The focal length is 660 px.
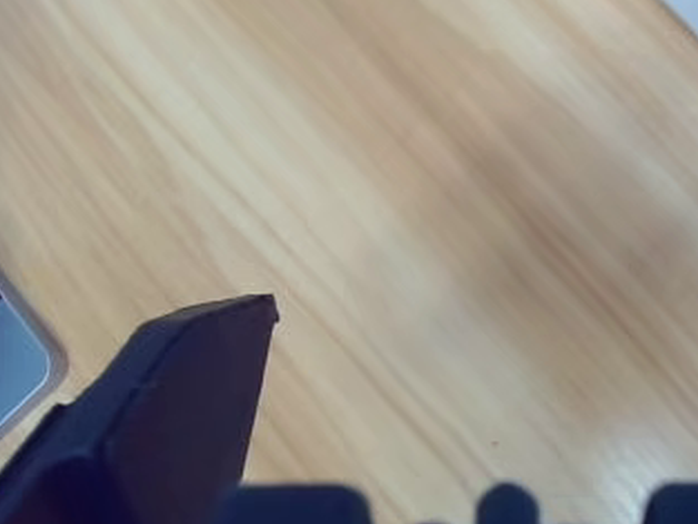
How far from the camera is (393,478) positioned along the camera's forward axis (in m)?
0.25

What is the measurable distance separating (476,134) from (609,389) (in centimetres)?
11.0

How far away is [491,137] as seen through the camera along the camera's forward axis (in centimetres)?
25.7

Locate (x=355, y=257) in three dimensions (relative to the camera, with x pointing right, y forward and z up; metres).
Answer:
(0.003, 0.266, 0.002)

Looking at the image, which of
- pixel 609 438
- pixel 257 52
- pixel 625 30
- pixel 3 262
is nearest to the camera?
pixel 609 438

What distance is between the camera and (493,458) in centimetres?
23.8

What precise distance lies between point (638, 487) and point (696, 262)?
0.09 metres

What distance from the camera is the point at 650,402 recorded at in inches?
8.78

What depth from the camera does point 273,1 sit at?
0.963ft

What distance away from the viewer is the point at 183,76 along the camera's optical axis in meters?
0.30

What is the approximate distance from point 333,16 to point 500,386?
0.531ft

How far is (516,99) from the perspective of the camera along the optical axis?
0.26 metres

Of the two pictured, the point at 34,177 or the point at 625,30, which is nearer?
the point at 625,30

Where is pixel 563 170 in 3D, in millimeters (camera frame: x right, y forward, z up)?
(80, 246, 36)

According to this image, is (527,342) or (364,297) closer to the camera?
(527,342)

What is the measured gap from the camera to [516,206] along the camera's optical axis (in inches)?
9.84

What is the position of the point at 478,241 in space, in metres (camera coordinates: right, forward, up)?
(0.049, 0.252, 0.008)

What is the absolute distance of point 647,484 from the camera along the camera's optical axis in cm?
21.9

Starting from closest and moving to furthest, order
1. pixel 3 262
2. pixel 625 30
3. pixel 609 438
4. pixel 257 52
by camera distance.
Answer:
pixel 609 438 < pixel 625 30 < pixel 257 52 < pixel 3 262

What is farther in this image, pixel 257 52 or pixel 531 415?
pixel 257 52

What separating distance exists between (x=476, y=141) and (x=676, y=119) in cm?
7.7

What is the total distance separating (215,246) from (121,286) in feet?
0.14

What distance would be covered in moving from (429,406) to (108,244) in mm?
147
